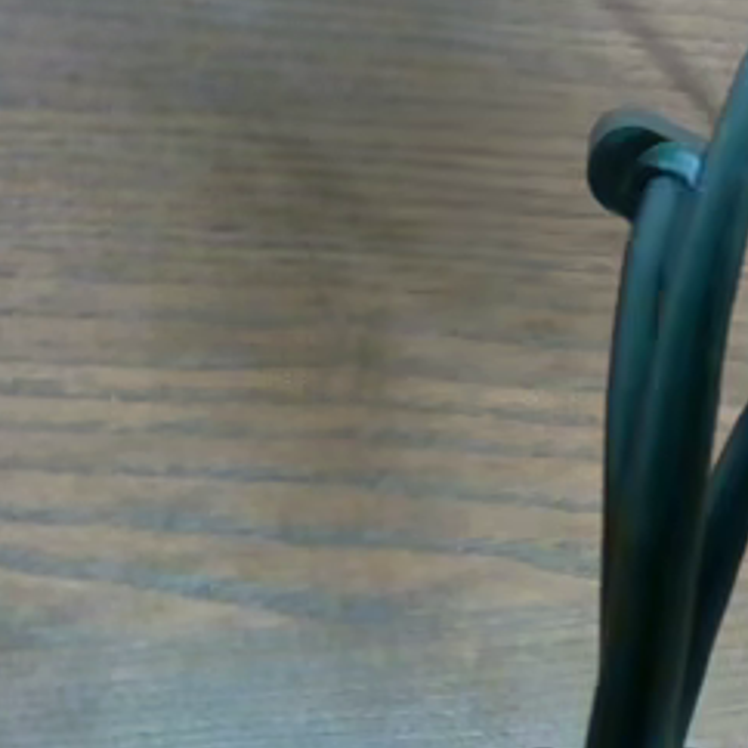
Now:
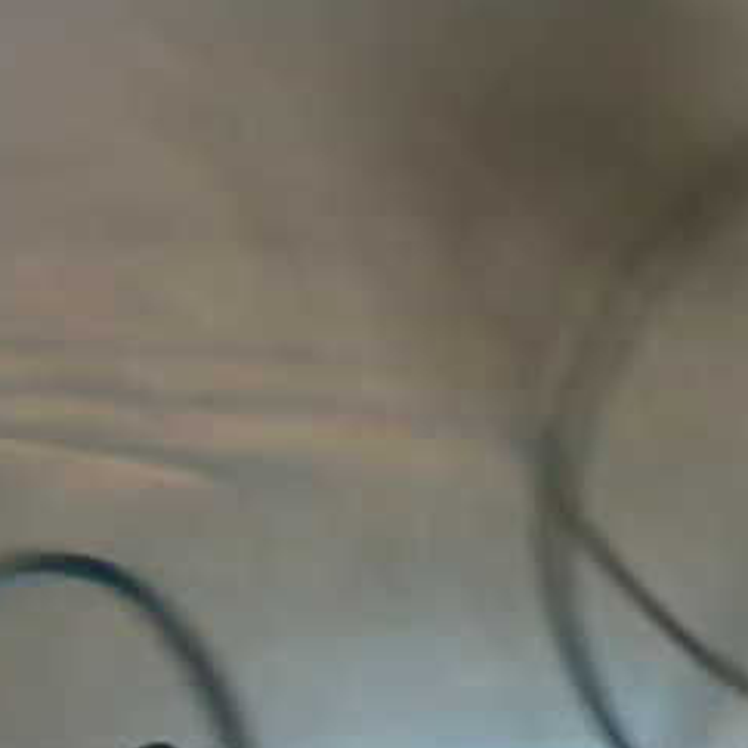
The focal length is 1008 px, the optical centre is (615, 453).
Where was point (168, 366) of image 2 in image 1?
[250, 495]
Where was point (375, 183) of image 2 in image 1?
[477, 300]
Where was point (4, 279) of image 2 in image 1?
[60, 394]
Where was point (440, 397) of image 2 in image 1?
[545, 531]
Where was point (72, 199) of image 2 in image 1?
[141, 305]
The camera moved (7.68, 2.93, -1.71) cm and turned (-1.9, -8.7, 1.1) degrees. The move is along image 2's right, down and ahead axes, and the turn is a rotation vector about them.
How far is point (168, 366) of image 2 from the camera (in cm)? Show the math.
Same point in image 1: (250, 495)
Lens distortion: small
Corrected for the turn = (250, 495) rotated by (1.9, 8.7, -1.1) degrees = (416, 466)
Shift in x = 416 − 168 = 248 px
Pixels from centre = 416 − 615 = -199 px
Depth = (focal length × move right − pixels from centre × move ahead) / shift = (1008 × 7.68 − (-199) × (-1.71)) / 248 = (7741.44 − 340.29) / 248 = 7401.15 / 248 = 29.8 cm
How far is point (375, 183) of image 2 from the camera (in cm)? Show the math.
Same point in image 1: (477, 300)
Lens distortion: small
Corrected for the turn = (477, 300) rotated by (1.9, 8.7, -1.1) degrees = (627, 268)
Shift in x = 627 − 375 = 252 px
Pixels from centre = 627 − 615 = 12 px
Depth = (focal length × move right − pixels from centre × move ahead) / shift = (1008 × 7.68 − 12 × (-1.71)) / 252 = (7741.44 − (-20.52)) / 252 = 7761.96 / 252 = 30.8 cm
